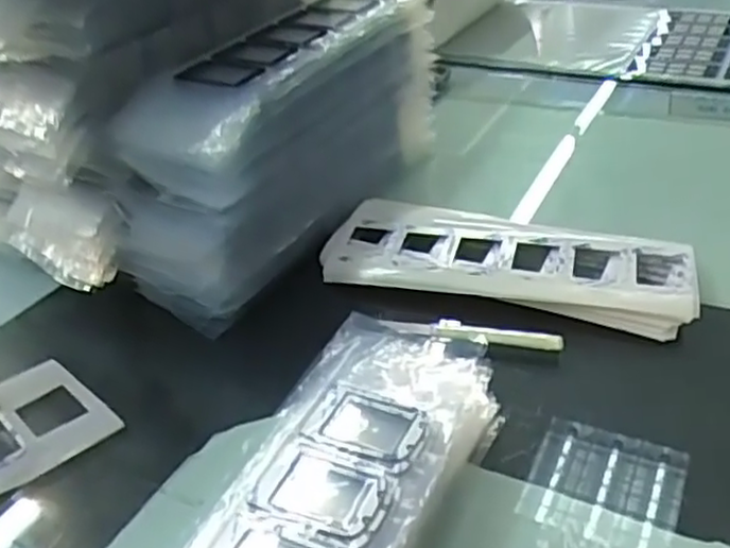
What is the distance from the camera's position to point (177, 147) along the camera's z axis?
17.41 inches

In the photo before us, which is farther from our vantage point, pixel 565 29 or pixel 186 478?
pixel 565 29

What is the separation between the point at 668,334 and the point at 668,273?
54 millimetres

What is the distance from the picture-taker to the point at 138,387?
0.54 meters

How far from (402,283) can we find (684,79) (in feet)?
1.59

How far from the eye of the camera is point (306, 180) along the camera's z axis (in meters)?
0.54

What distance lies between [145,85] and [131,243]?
0.10m

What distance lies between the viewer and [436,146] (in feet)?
2.27

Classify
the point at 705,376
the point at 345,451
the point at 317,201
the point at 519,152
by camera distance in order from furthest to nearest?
the point at 519,152
the point at 317,201
the point at 705,376
the point at 345,451

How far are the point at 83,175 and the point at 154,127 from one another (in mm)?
83

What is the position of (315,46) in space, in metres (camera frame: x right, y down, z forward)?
(-0.034, -0.155, 0.517)

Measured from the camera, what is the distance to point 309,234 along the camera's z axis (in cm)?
52.6

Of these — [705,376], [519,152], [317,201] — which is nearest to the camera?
[705,376]

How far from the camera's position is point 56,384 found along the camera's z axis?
1.471ft

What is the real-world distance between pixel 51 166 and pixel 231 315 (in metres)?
0.14

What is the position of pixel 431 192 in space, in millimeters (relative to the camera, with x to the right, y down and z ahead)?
(60, -74, 689)

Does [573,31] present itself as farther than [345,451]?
Yes

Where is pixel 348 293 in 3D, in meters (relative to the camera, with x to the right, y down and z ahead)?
(-0.011, 0.013, 0.502)

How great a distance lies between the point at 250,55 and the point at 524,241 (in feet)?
0.73

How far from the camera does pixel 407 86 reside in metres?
0.65

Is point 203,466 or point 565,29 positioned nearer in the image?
point 203,466

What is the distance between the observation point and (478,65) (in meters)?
0.85

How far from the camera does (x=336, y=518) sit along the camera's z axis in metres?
0.30
